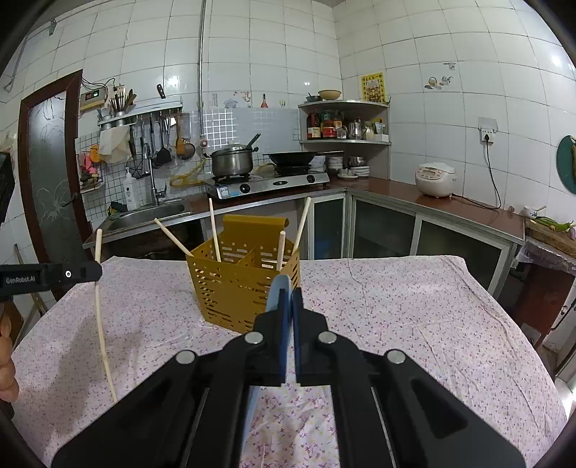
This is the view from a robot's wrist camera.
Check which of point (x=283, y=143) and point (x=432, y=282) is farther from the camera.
point (x=283, y=143)
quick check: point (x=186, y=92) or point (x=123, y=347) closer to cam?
point (x=123, y=347)
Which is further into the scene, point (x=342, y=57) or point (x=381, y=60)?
point (x=342, y=57)
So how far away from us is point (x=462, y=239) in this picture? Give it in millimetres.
roughly 791 millimeters
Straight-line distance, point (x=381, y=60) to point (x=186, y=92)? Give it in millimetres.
roughly 1551 millimeters
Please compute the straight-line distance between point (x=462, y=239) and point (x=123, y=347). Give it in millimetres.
roughly 1213 millimeters
